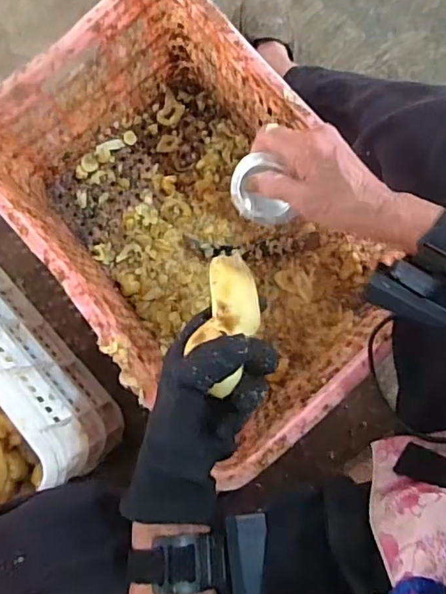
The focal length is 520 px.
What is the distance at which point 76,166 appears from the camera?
83.1 centimetres

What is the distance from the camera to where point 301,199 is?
0.405m

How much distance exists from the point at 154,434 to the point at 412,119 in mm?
351

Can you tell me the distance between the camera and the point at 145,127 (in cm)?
83.7

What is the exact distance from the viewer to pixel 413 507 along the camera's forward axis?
16.59 inches

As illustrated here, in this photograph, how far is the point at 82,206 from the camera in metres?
0.840

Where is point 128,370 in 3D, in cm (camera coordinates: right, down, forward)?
(-10.1, 6.9, 56.7)

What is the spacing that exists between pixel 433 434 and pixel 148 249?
495 mm

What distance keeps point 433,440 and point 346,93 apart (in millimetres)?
377

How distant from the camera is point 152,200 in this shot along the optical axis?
83.2 centimetres

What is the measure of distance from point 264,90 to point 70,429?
471 millimetres

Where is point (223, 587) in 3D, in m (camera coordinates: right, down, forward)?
(0.000, 0.200, 0.403)

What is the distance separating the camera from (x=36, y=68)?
1.954ft

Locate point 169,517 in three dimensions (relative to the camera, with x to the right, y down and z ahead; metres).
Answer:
(-0.040, 0.156, 0.410)

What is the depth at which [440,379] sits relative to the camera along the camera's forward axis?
0.496 meters

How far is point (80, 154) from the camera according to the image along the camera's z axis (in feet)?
2.704
